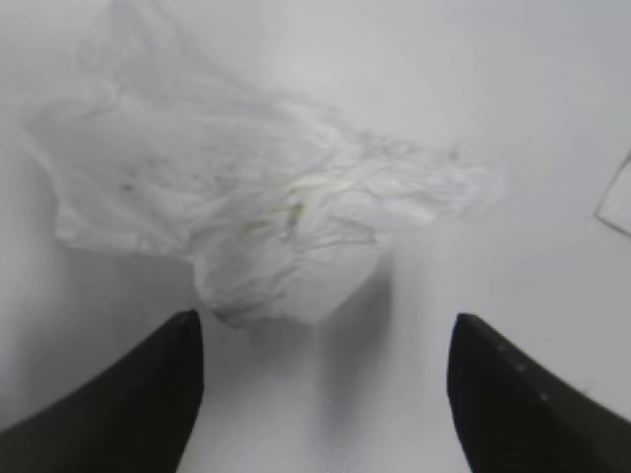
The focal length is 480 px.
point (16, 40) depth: 4 in.
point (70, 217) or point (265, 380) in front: Point (70, 217).
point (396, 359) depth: 7 in.
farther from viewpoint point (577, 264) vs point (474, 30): Point (577, 264).
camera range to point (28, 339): 5 in.
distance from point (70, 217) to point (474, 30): 5 in.
